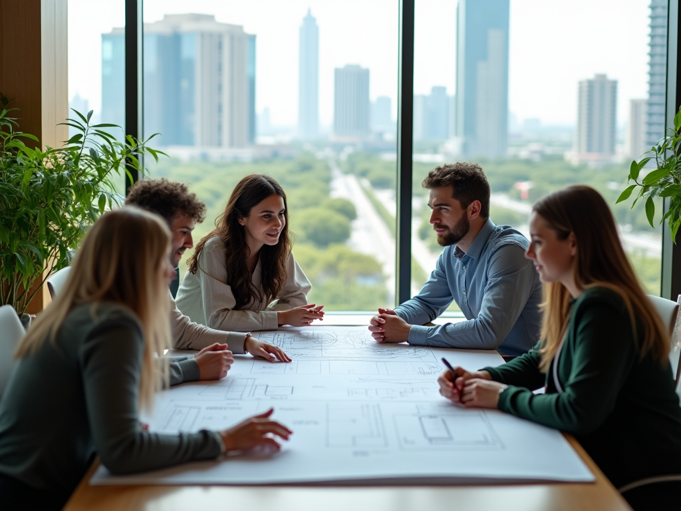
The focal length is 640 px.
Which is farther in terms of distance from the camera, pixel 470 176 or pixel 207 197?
pixel 207 197

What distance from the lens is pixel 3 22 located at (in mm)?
2916

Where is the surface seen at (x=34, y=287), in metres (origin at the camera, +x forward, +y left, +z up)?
(3.01, 1.44, -0.15)

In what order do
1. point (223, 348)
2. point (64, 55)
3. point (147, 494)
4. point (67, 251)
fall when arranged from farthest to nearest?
point (64, 55) > point (67, 251) > point (223, 348) > point (147, 494)

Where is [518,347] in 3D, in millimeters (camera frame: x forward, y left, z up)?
(2486, -690, -357)

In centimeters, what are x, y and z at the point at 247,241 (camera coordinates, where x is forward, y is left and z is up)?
(267, 39, 6)

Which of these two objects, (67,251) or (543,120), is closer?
(67,251)

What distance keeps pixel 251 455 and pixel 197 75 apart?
9.03 ft

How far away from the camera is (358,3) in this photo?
3434mm

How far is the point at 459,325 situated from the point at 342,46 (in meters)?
1.91

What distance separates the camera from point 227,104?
11.8ft

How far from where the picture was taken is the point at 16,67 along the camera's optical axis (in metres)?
2.94

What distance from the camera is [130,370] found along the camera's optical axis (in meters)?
1.22

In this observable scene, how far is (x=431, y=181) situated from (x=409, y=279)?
903 millimetres

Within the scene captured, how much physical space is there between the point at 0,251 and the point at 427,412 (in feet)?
5.91

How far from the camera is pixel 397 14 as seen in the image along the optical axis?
11.1ft

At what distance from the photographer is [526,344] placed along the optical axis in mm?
2479

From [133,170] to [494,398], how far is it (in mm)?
2388

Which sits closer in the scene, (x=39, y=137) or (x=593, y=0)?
(x=39, y=137)

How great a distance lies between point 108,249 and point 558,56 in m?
3.07

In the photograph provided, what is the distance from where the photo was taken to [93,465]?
4.13 ft

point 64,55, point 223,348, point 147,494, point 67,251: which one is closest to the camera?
point 147,494

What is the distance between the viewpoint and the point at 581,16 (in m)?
3.54
